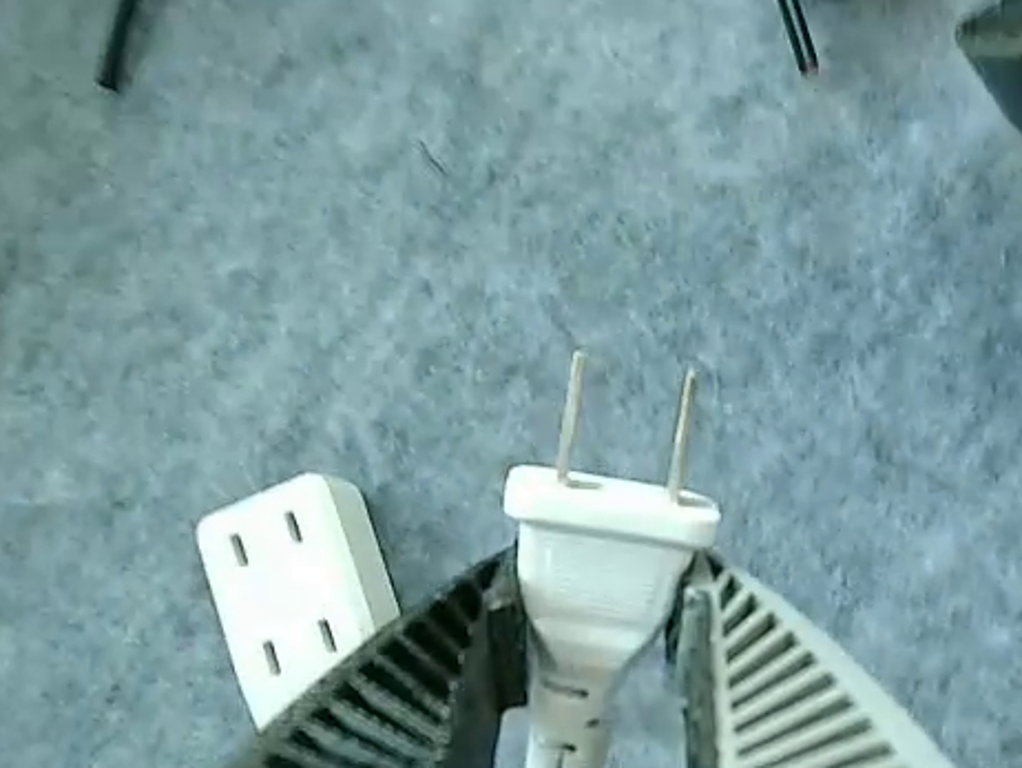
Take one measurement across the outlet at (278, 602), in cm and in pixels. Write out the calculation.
True size ≈ 3.3 cm
Endpoints: (219, 622), (385, 567)
Size in pixels = sqrt((385 - 219)^2 + (622 - 567)^2) = 175 px
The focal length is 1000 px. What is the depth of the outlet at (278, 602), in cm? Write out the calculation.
Distance from the camera = focal length * true size / size in pixels = 1000 * 3.3 / 175 = 18.9 cm
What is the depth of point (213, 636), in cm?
21.7
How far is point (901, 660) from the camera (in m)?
0.187
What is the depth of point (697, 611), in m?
0.120
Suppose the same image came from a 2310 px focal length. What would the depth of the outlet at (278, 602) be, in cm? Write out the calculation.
Distance from the camera = focal length * true size / size in pixels = 2310 * 3.3 / 175 = 43.6 cm
